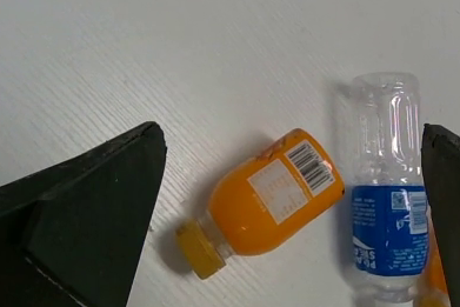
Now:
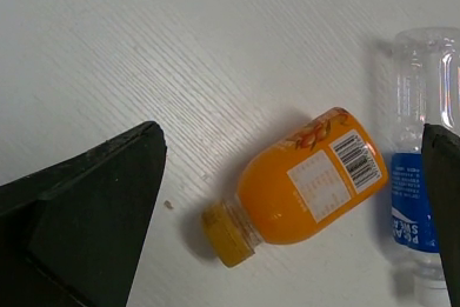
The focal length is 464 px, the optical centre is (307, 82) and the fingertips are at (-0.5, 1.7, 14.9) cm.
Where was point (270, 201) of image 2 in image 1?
[237, 213]
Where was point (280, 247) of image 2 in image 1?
[249, 263]
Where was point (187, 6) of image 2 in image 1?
[174, 47]
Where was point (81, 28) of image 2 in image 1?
[78, 63]
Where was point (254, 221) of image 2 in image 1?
[224, 234]
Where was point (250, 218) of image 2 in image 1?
[220, 231]
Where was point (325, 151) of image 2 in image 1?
[280, 159]
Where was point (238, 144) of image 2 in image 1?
[213, 170]
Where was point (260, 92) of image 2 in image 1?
[236, 125]
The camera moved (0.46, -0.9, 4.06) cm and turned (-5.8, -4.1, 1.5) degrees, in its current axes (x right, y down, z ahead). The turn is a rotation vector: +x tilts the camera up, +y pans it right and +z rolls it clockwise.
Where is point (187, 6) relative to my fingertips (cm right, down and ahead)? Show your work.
In image 1: (174, 47)
Lens distortion: small
Corrected for the turn = (174, 47) rotated by (5.8, 4.1, -1.5) degrees = (206, 3)
Disparity in x = 206 - 187 = 19 px
Pixels from centre = 206 - 307 = -101 px
Depth = (focal length × move right - pixels from centre × move ahead) / disparity = (464 × 0.46 - (-101) × 4.06) / 19 = (213.44 - (-410.06)) / 19 = 623.5 / 19 = 32.8 cm
Right of the camera = (x - centre x) × depth / focal length = (187 - 307) × 32.8 / 464 = -8.5 cm
Down from the camera = (y - centre y) × depth / focal length = (6 - 82) × 32.8 / 464 = -5.4 cm
From the fingertips = (right, down, depth) - fingertips = (-8.5, -5.4, 32.8) - (-0.5, 1.7, 14.9) = (-8.0, -7.1, 17.9) cm
Would closing now pinch that exact spot? no
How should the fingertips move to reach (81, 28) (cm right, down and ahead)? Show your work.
In image 1: (78, 63)
Lens distortion: small
Corrected for the turn = (78, 63) rotated by (5.8, 4.1, -1.5) degrees = (115, 22)
Disparity in x = 115 - 81 = 34 px
Pixels from centre = 115 - 307 = -192 px
Depth = (focal length × move right - pixels from centre × move ahead) / disparity = (464 × 0.46 - (-192) × 4.06) / 34 = (213.44 - (-779.52)) / 34 = 992.96 / 34 = 29.2 cm
Right of the camera ≈ -14.4 cm
Down from the camera ≈ -3.4 cm
From the fingertips = (right, down, depth) - fingertips = (-14.4, -3.4, 29.2) - (-0.5, 1.7, 14.9) = (-13.9, -5.1, 14.3) cm
Would closing now pinch that exact spot? no
